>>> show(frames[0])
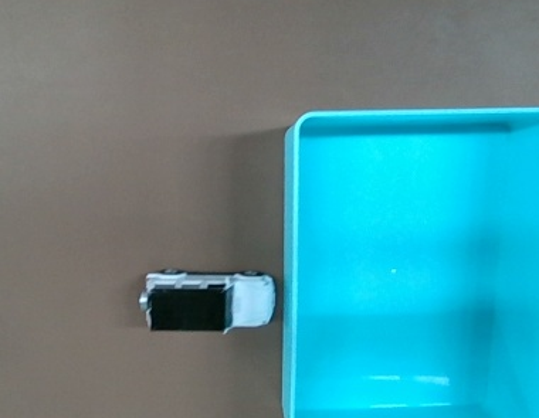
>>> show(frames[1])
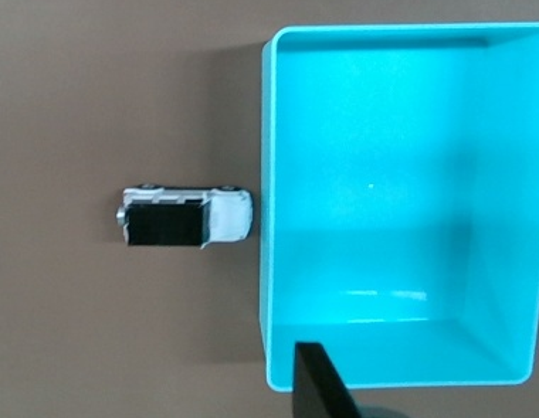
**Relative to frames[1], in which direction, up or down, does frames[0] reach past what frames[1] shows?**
Up.

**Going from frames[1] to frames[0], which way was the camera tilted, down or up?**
Up.

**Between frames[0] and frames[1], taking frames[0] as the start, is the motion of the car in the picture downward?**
No.

